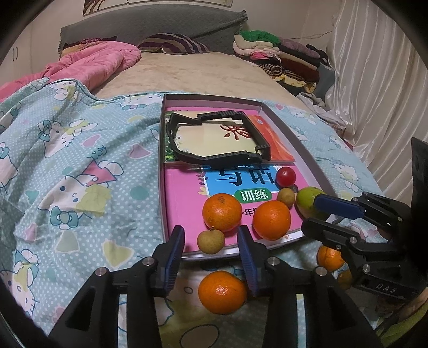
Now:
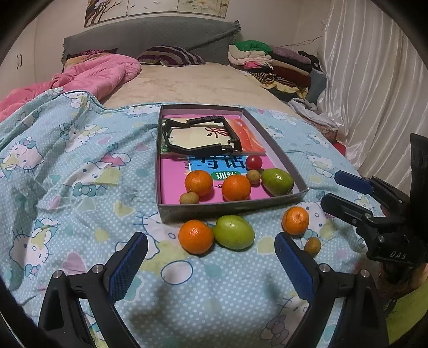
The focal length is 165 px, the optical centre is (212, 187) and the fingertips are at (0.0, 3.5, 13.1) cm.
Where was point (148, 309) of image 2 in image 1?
out of view
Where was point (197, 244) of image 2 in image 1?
[225, 305]
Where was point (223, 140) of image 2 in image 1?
[247, 146]
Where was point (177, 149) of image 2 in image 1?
[188, 157]
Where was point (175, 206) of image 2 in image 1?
[192, 252]
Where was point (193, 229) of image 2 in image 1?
[219, 286]
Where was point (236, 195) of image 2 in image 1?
[275, 233]
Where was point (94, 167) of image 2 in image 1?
[74, 184]
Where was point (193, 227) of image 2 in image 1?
[219, 283]
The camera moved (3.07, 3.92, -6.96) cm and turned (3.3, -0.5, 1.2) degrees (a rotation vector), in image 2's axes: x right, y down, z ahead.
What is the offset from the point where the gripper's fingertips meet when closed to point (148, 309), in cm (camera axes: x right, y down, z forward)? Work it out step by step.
In image 1: out of view, so can't triangulate
Depth by eye: about 11.5 cm
Right of the camera: about -6.1 cm
Down from the camera: about 11.6 cm
Offset = (right, down, depth) - fingertips = (-6.1, 11.6, 11.5) - (0.0, 3.5, 13.1) = (-6.1, 8.1, -1.6) cm
Is that point where the fingertips would close? no
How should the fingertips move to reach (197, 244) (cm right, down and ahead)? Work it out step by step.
In image 1: (225, 305)
Lens distortion: too large to triangulate
Depth by eye: about 16.7 cm
Right of the camera: about -1.6 cm
Down from the camera: about 6.1 cm
Offset = (right, down, depth) - fingertips = (-1.6, 6.1, 16.7) - (0.0, 3.5, 13.1) = (-1.6, 2.6, 3.6) cm
Is that point where the fingertips would close? no
